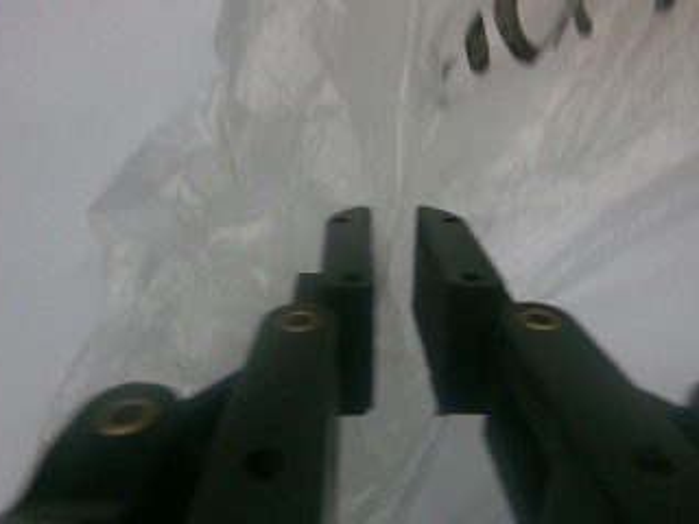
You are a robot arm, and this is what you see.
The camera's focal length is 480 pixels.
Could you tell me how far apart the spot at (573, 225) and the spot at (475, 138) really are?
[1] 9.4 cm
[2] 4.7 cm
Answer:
[2]
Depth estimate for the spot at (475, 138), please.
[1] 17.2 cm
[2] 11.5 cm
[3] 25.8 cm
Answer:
[1]
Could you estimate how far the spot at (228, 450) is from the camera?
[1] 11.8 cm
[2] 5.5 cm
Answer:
[2]
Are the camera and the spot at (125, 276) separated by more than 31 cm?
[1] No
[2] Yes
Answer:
[1]
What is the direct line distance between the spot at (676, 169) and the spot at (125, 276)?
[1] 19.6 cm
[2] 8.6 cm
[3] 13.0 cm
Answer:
[1]
